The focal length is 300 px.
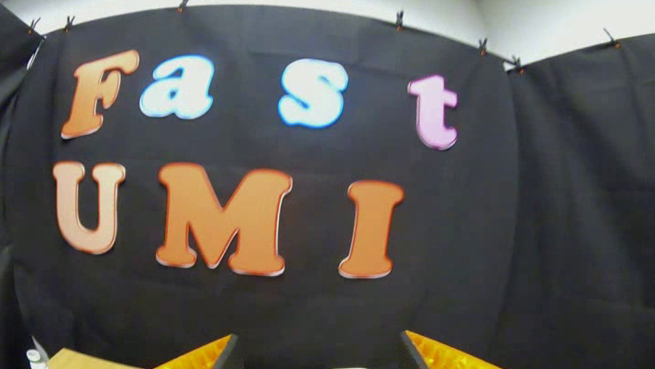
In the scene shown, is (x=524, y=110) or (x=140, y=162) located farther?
(x=524, y=110)

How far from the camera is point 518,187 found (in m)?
0.89

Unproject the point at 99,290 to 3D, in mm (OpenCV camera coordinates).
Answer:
(-634, 317, 605)

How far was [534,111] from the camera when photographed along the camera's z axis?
0.83 meters

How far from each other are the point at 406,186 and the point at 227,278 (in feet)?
1.81

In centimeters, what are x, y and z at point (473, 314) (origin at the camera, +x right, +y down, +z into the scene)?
(48.4, 46.7, 80.7)

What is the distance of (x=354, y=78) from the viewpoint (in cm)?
81.4

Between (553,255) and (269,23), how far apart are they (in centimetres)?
119.0

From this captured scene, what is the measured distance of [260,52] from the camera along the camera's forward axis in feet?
2.52

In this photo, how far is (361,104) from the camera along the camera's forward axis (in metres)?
0.81

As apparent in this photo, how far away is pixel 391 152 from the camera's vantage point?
0.81 metres

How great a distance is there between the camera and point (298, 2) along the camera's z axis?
830 millimetres

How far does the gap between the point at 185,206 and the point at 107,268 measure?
312mm

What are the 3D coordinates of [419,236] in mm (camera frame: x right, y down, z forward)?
(260, 162, 803)

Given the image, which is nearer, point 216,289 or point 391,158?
point 216,289

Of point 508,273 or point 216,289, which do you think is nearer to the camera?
point 216,289

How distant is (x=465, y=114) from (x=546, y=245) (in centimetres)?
54.4

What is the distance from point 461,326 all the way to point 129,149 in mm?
1157

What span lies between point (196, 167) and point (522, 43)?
4.101ft

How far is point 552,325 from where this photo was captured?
0.65 meters

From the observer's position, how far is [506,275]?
84.2cm
